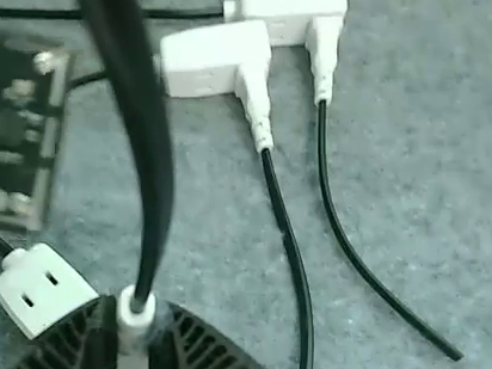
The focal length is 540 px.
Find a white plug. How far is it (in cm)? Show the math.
Position in the image: (38, 288)
Opposite edges: (3, 308), (68, 265)
Span in pixels = √((68 - 3)² + (308 - 265)²) = 78 px
Actual span ≈ 2.8 cm
Distance from the camera = focal length × actual span / span in pixels = 540 × 2.8 / 78 = 19.4 cm
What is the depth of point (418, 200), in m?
0.23
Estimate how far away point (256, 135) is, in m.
0.23
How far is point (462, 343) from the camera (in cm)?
20.2
